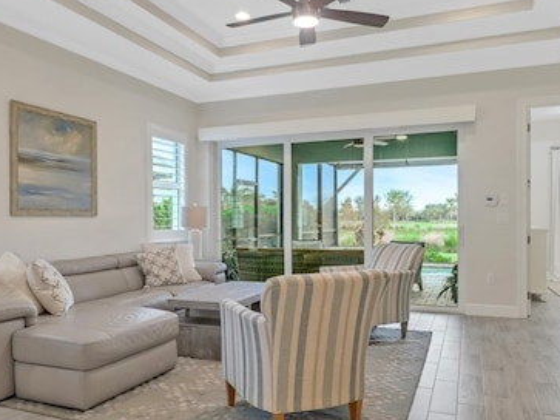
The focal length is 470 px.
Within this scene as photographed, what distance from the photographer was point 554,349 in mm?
4083

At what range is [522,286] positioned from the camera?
5379 mm

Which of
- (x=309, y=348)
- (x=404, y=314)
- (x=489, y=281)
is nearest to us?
(x=309, y=348)

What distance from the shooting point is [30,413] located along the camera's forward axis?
275 cm

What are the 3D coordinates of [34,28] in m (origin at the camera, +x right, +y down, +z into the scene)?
(-2.20, -1.61, 4.27)

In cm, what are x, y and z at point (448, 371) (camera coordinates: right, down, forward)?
(127, 122, 352)

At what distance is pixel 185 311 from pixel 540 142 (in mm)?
7326

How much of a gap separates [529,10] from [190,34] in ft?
10.8

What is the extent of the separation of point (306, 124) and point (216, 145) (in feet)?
4.89

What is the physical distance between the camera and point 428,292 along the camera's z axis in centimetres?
602

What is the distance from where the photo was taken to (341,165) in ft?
21.0

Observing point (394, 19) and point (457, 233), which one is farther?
point (457, 233)

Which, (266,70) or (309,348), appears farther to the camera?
(266,70)

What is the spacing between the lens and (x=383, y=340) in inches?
173

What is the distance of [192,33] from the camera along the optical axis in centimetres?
506

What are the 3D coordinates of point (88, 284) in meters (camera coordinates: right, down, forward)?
(-1.80, 0.71, 4.38)

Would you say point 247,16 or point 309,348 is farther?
point 247,16

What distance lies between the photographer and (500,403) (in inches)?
113

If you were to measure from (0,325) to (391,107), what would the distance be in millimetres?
4821

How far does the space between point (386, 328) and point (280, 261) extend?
2163 mm

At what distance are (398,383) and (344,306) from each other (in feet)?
3.96

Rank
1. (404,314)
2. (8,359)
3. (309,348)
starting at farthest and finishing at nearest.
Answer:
(404,314) > (8,359) > (309,348)

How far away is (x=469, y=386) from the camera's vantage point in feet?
10.4
